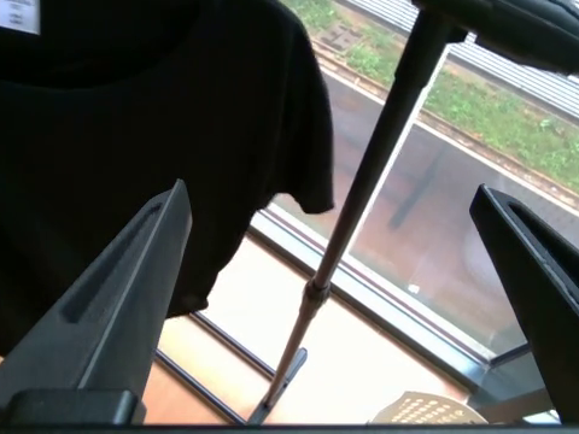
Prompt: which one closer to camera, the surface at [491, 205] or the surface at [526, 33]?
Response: The surface at [491, 205]

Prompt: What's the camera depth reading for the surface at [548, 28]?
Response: 15.1 centimetres

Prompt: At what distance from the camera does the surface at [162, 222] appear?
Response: 13.1 centimetres

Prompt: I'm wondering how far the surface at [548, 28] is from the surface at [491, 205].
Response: 8.1 centimetres

